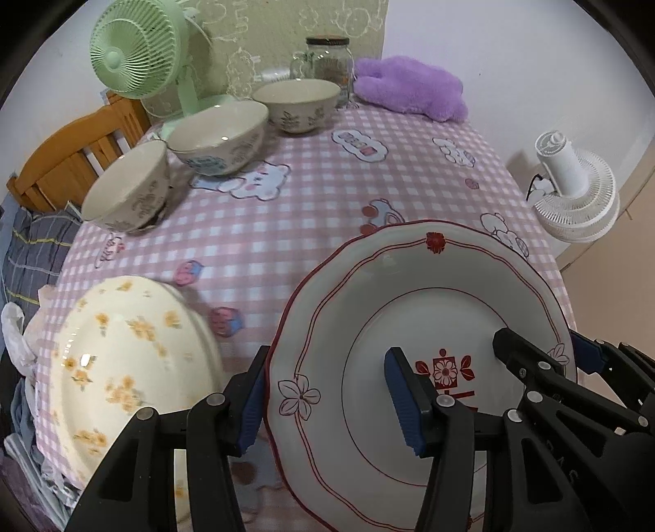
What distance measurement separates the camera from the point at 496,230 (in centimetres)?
24.8

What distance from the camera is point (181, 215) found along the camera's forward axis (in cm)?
24.3

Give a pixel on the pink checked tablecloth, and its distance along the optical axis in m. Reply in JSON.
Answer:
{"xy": [310, 192], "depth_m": 0.258}

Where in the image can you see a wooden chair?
(69, 156)

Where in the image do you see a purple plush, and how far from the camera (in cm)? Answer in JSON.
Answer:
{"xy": [409, 88], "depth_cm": 32.5}

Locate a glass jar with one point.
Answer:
(328,61)

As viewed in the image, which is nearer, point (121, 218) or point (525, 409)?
point (525, 409)

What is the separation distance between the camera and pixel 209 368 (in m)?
0.136

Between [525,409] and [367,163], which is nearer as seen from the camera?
[525,409]

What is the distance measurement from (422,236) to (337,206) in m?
0.141

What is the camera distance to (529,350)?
0.302 feet

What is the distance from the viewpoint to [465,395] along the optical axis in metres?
0.115

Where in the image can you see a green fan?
(134, 53)

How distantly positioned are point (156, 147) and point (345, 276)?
27.3 centimetres

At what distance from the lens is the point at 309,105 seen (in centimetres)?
24.7

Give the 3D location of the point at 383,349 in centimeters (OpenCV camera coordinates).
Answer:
(2.8, 3.3, 12.5)

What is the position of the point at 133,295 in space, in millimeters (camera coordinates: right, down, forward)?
(-149, 7, 148)

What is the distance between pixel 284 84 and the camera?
0.289 meters

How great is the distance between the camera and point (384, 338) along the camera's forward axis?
0.127m

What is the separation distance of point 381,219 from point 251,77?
44.4 centimetres

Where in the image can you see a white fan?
(573,192)

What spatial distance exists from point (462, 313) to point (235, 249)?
19.5cm

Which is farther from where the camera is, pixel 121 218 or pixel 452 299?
pixel 121 218
